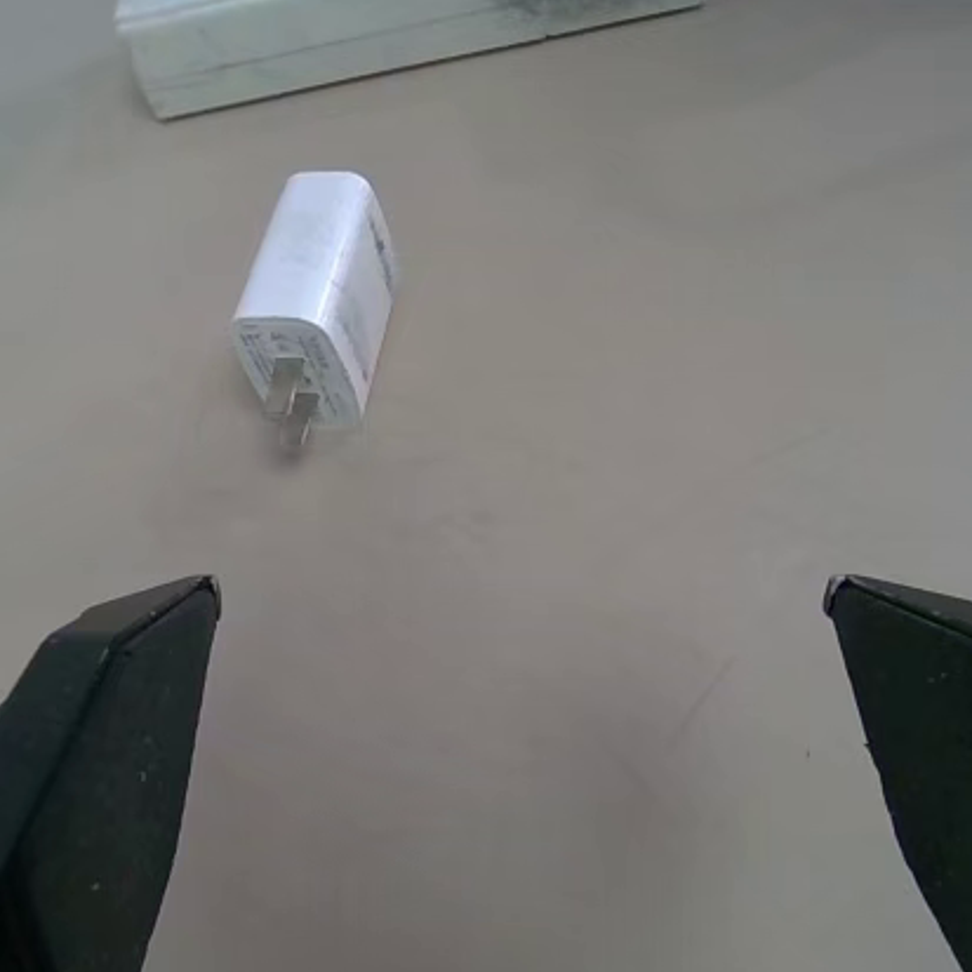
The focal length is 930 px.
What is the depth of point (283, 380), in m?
0.189
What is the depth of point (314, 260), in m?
0.183
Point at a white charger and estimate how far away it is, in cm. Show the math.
Pixel: (321, 290)
Edge pixels: (280, 438), (350, 172)
Size in pixels = sqrt((350 - 280)^2 + (438 - 172)^2) = 275 px
True size ≈ 5.8 cm
Distance from the camera = focal length * true size / size in pixels = 930 * 5.8 / 275 = 19.6 cm
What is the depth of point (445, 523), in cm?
18.3
